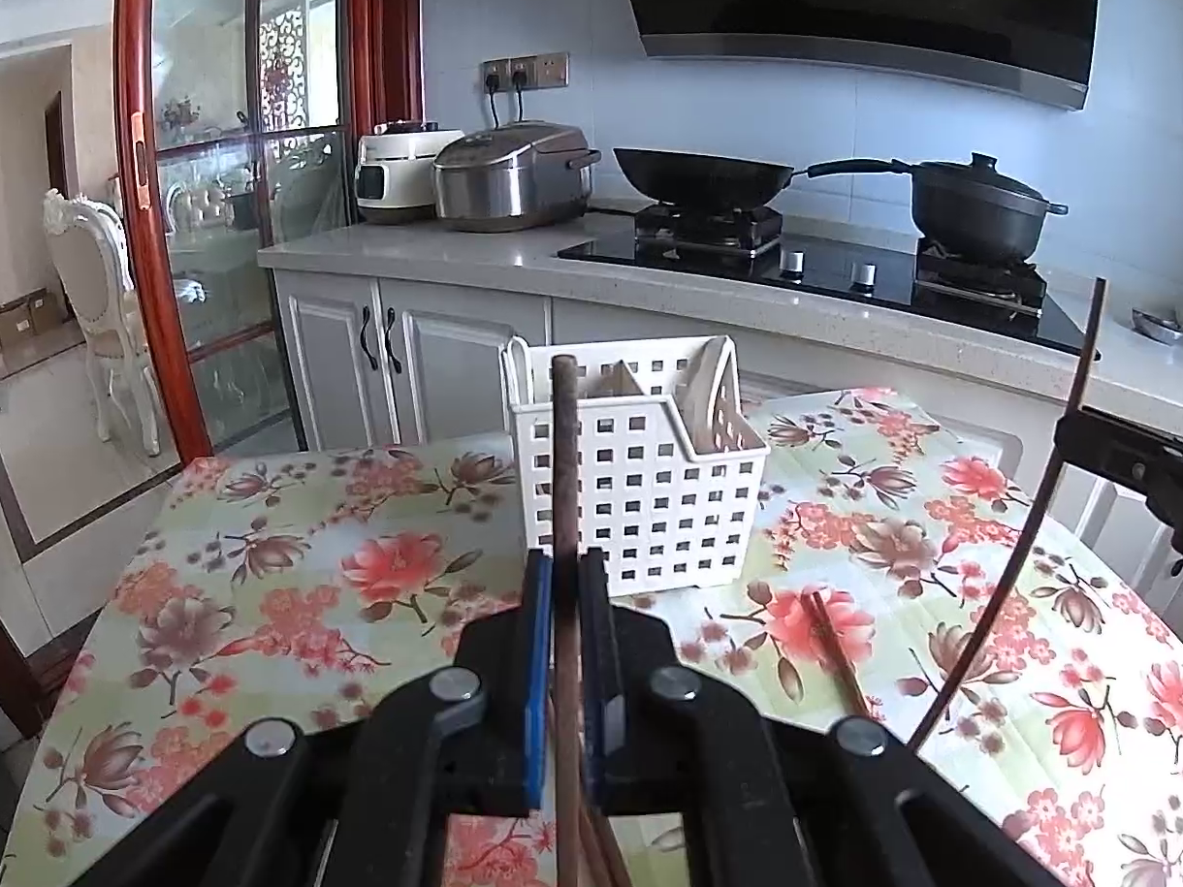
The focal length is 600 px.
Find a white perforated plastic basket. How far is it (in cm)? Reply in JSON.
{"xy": [667, 512], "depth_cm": 34.7}
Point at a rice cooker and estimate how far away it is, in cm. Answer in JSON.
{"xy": [393, 184], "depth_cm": 126.7}
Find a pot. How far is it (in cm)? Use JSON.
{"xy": [980, 214], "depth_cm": 65.8}
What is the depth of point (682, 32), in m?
0.999
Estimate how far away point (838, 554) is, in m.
0.410
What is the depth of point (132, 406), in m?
2.177
